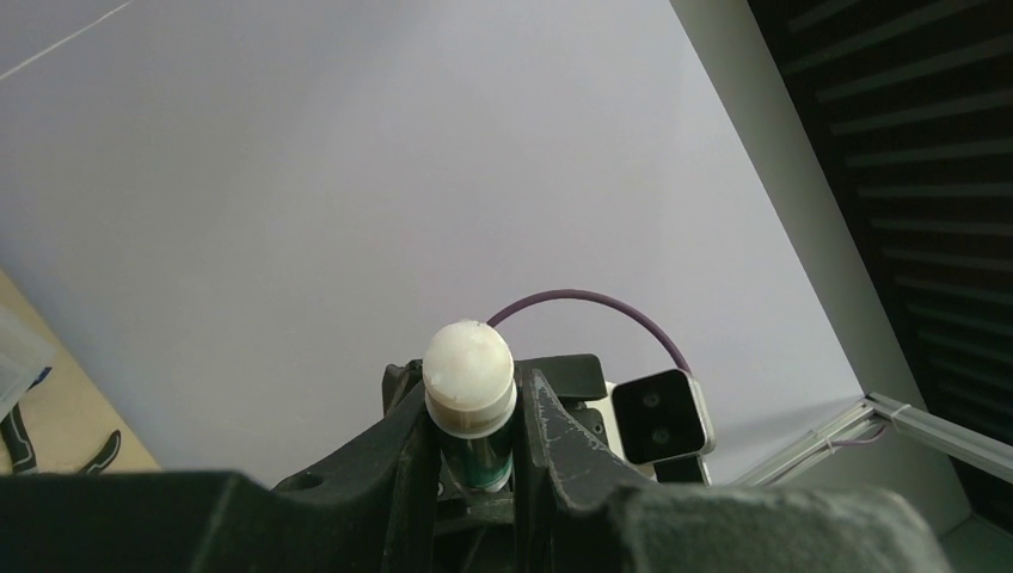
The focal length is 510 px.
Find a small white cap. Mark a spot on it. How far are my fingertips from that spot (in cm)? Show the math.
Where the fingertips would meet: pixel (486, 375), depth ≈ 14.8 cm
Small white cap: pixel (470, 358), depth ≈ 9.9 cm
Forward = object depth - fingertip depth = 9.9 - 14.8 = -4.9 cm
Right of the fingertips ≈ -0.1 cm
Down from the fingertips ≈ -1.1 cm
Straight-line distance = √(forward² + right² + down²) = √((-4.9)² + (-0.1)² + (-1.1)²) = 5.0 cm
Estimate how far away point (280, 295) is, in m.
0.709
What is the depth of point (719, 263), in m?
0.757
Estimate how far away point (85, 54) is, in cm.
65.3
